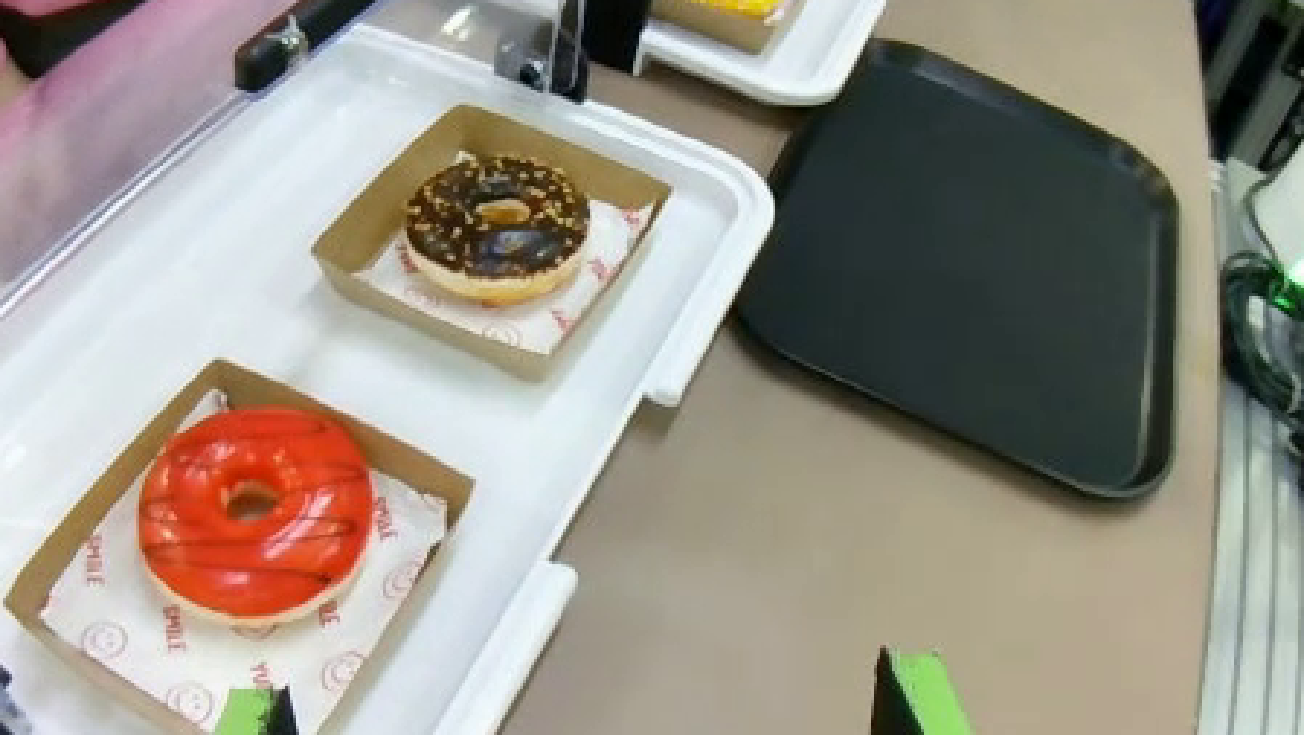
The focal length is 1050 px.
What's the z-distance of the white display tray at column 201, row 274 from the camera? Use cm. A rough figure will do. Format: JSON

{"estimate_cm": 52}

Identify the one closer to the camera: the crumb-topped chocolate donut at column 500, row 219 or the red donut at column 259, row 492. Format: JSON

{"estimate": "red donut"}

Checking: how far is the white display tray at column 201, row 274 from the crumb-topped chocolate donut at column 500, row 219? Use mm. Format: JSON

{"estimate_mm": 157}

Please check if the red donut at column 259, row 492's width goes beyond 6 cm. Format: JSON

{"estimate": true}

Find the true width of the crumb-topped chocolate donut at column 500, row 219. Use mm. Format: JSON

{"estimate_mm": 91}

